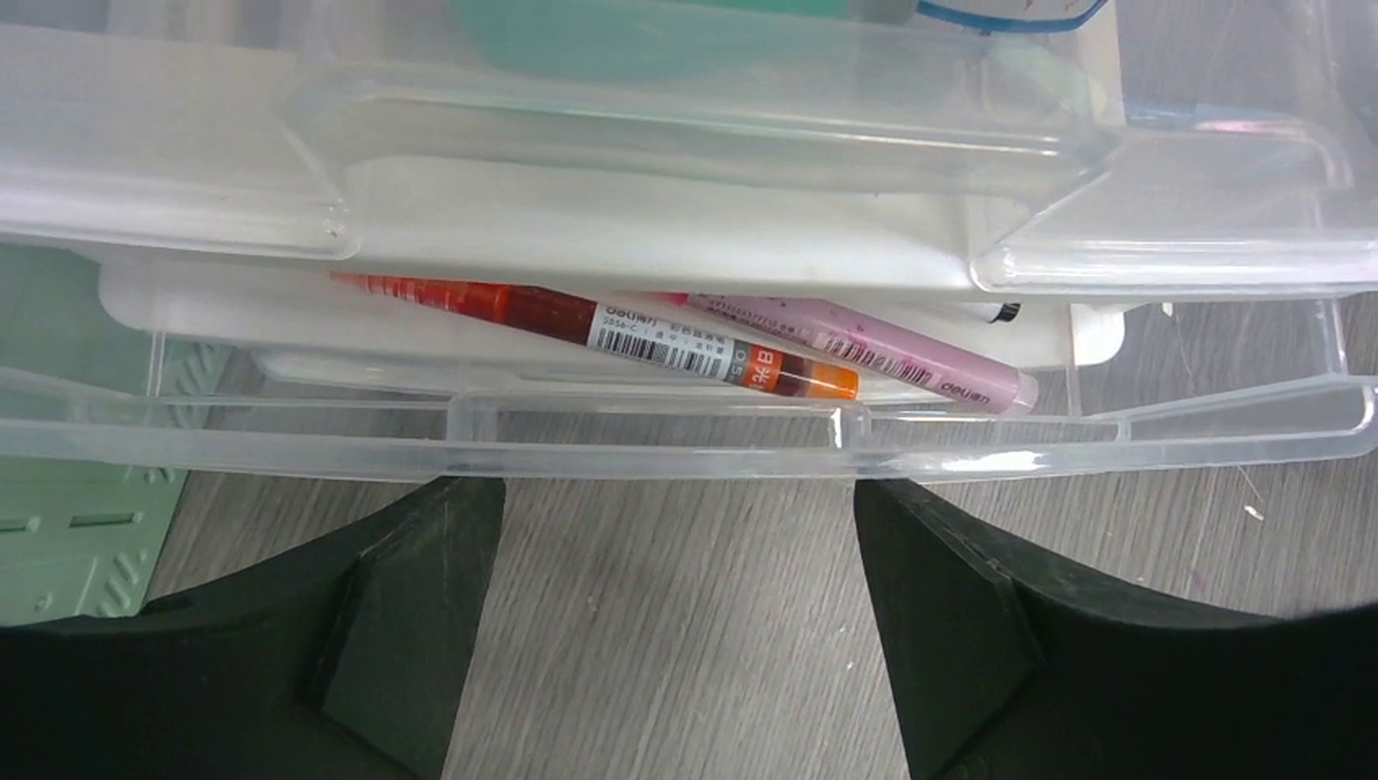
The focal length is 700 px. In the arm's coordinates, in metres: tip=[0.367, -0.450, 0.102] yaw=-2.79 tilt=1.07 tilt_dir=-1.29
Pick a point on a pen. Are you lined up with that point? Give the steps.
Pen: at (610, 329)
Going straight down, the gripper lands at: (649, 495)
Offset right in the image ~ -0.015 m
Offset up in the image ~ 0.027 m
Image right, in the arm's axes = (cos(yaw), sin(yaw)) = (cos(-2.79), sin(-2.79)) = (-0.939, -0.344)
Image up, in the arm's axes = (-sin(yaw), cos(yaw)) = (0.344, -0.939)
Move = offset right * image right + offset up * image up = -0.015 * (-0.939, -0.344) + 0.027 * (0.344, -0.939) = (0.023, -0.020) m
Goal = tip + move = (0.367, -0.450) + (0.023, -0.020) = (0.390, -0.470) m
Length of the move = sqrt(0.023**2 + (-0.020)**2) = 0.030 m
Lined up (within 0.02 m)? 0.030 >= 0.02, so no
